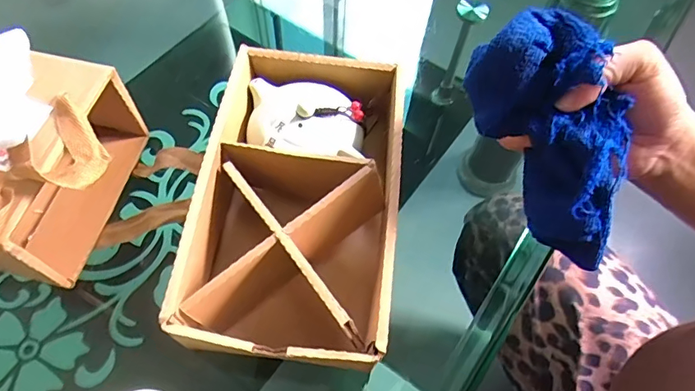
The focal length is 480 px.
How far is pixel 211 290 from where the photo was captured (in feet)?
0.93

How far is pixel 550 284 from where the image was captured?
48.7 cm

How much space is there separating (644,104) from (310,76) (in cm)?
23.4

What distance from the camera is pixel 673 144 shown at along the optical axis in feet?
0.93

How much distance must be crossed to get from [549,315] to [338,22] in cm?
234.6

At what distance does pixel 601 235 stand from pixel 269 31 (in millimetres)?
2386

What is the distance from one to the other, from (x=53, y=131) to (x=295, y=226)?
170mm

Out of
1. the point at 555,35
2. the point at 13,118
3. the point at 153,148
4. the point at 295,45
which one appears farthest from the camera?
the point at 295,45

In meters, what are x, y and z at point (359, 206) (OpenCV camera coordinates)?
(0.008, 0.008, 0.326)

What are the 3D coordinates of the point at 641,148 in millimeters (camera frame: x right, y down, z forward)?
(175, -28, 284)

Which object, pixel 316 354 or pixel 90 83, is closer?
pixel 316 354

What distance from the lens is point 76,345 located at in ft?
1.57

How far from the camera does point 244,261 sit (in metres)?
0.29

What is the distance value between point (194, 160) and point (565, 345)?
0.40 meters

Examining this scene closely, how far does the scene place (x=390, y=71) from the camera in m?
0.37

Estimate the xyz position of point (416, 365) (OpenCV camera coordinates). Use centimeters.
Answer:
(11.3, 27.6, 77.5)

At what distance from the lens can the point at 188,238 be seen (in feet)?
0.97

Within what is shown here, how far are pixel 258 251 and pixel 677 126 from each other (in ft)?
0.84

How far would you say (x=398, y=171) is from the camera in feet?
1.05

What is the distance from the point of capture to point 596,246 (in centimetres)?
28.3

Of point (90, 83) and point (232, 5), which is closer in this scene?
point (90, 83)

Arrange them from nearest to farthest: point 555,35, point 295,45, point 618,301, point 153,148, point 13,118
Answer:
point 555,35 < point 13,118 < point 618,301 < point 153,148 < point 295,45

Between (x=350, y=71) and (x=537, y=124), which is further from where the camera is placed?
(x=350, y=71)
